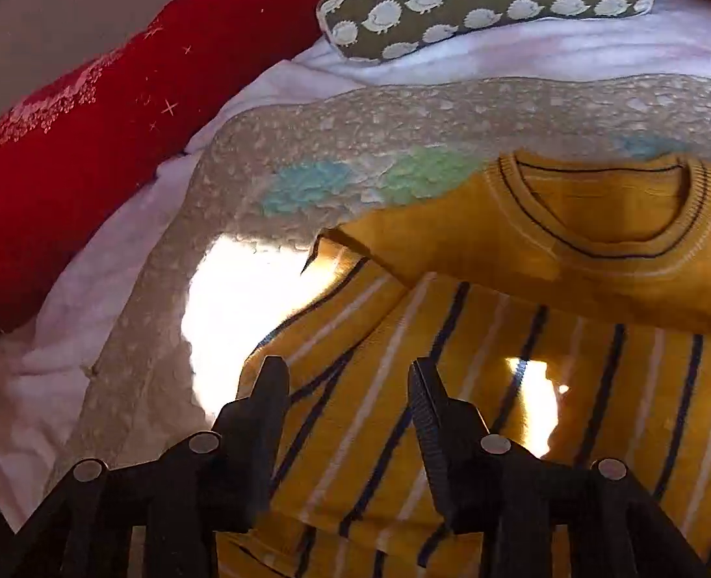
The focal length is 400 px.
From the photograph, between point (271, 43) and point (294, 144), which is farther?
point (271, 43)

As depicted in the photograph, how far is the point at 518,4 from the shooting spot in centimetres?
31.1

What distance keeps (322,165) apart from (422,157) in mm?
99

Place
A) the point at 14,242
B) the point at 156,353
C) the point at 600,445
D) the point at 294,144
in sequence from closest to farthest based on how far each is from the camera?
the point at 600,445, the point at 156,353, the point at 294,144, the point at 14,242

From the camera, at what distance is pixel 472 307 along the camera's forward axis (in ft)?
0.636

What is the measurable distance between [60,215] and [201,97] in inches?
11.12

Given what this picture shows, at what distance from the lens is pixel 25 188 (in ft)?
1.414

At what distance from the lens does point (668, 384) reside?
125mm

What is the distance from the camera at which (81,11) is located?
0.912m

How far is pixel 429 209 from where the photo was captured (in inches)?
9.71

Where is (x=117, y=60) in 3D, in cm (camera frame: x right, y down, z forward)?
(-34.9, -32.8, 43.6)

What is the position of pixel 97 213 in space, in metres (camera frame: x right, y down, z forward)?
(-0.403, -0.112, 0.523)

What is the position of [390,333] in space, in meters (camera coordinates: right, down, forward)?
(0.018, 0.023, 0.205)

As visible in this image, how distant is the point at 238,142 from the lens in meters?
0.430

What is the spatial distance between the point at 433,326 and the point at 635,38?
1.169 feet

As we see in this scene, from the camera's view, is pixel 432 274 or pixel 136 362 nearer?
pixel 432 274

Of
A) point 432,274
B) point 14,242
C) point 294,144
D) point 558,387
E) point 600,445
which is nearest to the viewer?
point 600,445

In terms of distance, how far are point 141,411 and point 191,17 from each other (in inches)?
21.04

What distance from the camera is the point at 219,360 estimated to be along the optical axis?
28.5 cm

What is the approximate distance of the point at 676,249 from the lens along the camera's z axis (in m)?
0.158

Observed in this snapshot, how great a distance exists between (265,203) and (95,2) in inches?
55.61

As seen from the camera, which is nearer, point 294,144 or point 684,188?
point 684,188

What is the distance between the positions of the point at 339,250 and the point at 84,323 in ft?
1.204
